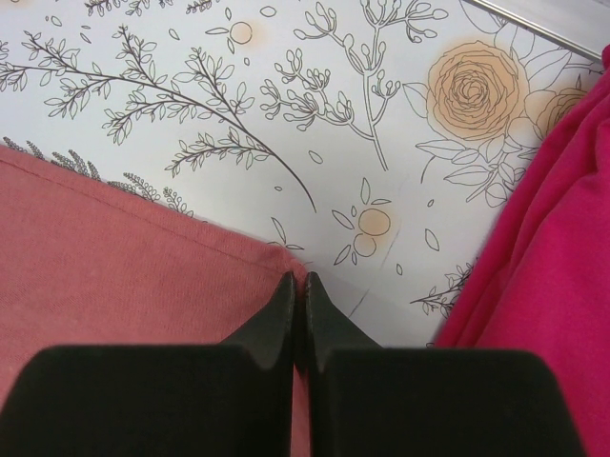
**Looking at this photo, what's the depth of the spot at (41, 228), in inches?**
About 6.1 inches.

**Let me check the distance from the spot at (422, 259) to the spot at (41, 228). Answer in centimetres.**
About 15.8 centimetres.

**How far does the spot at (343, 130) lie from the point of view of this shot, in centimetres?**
About 15.0 centimetres.

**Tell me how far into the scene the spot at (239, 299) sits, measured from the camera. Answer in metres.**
About 0.153 metres.

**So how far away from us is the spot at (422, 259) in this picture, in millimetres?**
About 151 millimetres.

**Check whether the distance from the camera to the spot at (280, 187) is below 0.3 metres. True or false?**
True.

